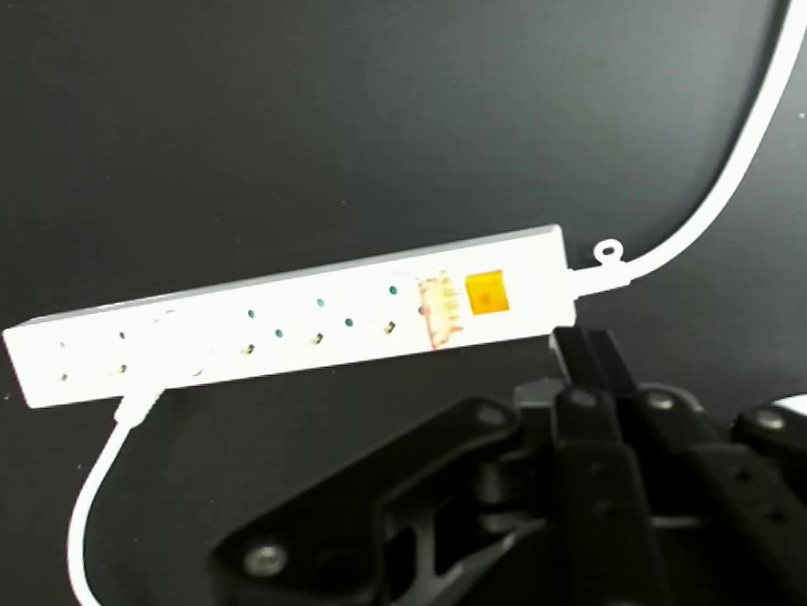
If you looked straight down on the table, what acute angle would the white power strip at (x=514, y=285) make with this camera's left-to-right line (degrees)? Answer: About 13°
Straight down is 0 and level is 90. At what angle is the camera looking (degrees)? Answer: About 21°
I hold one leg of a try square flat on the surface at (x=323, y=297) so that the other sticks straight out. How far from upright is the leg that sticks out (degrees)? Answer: About 3°
